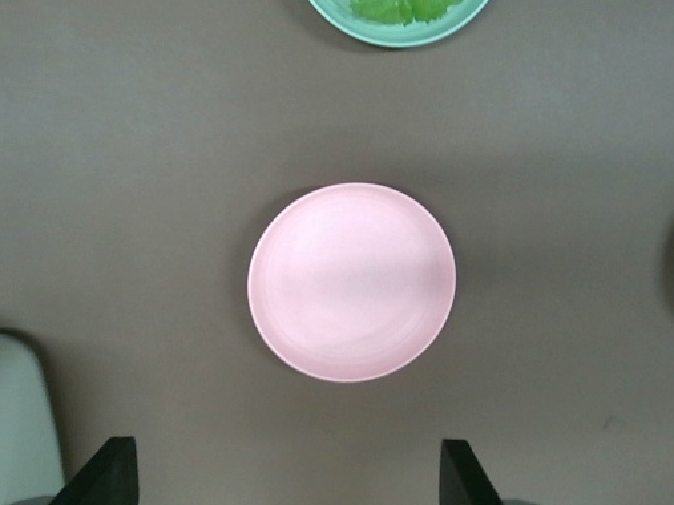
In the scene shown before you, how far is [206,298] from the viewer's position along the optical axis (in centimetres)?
49.6

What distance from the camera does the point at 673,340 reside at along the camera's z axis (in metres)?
0.571

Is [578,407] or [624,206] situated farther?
[578,407]

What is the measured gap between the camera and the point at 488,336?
543 mm

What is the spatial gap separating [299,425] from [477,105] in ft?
1.203

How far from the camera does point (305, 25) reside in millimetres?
457

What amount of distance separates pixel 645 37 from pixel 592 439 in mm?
424

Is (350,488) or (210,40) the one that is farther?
(350,488)

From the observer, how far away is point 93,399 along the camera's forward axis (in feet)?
1.648

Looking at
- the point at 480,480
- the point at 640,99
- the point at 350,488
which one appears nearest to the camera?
the point at 480,480

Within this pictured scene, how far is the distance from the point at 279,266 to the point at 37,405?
26.0cm

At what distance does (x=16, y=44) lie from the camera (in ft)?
1.410

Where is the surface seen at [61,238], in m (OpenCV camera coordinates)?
(-0.254, -0.013, 0.466)

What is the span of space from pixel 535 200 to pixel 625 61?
0.493 ft

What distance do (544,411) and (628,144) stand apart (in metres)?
0.293

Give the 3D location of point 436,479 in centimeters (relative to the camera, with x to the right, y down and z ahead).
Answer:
(11.2, 25.6, 57.3)

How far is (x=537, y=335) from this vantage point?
0.550m

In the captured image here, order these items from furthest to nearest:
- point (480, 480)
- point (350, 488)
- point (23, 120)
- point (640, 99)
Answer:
point (350, 488)
point (640, 99)
point (23, 120)
point (480, 480)

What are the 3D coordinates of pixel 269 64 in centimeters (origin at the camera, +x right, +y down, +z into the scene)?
(-6.0, -16.6, 45.9)

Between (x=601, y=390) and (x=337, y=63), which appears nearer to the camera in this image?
(x=337, y=63)

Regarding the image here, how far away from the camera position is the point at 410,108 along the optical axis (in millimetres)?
484

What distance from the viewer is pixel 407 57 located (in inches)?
18.66

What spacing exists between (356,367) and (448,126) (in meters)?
0.250
